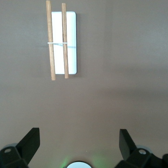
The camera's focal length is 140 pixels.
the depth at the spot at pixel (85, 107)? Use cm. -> 61.1 centimeters from the camera.
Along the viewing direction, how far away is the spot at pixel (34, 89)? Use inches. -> Looks like 23.9 inches.
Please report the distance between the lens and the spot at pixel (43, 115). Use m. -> Looks like 0.633 meters.
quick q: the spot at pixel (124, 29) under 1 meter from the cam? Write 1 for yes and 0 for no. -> 1
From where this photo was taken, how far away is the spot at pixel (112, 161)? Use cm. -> Estimated at 66.9 centimeters.
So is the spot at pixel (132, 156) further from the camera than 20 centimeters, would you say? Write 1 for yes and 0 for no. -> 0
